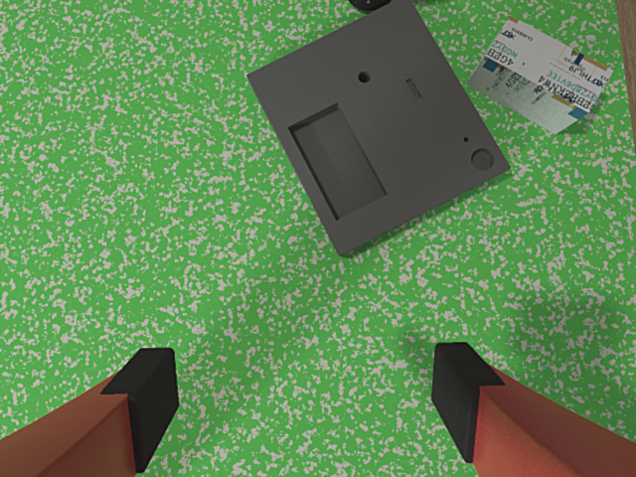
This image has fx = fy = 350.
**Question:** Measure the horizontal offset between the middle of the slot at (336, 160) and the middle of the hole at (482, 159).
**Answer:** 0.135 m

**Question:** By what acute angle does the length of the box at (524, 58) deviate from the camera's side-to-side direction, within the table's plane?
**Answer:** 33 deg

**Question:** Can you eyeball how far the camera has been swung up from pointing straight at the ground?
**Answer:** 7 deg

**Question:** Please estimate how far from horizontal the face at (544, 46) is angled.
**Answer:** 0 deg

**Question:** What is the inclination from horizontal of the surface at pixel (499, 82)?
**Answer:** 90 deg

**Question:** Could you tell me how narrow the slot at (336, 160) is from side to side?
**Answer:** 0.054 m

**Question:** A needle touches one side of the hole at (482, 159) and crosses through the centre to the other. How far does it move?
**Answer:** 0.021 m

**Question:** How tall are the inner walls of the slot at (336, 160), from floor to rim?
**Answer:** 0.011 m

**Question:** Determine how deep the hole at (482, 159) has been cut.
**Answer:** 0.008 m

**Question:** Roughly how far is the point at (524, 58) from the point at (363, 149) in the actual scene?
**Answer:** 0.159 m

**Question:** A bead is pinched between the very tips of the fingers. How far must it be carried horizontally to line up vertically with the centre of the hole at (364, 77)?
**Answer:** 0.224 m

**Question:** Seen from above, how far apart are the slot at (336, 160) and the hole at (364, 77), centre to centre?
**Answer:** 0.086 m

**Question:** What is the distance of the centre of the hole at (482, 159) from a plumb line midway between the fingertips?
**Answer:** 0.202 m

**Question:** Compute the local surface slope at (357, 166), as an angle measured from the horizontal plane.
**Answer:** 0 deg

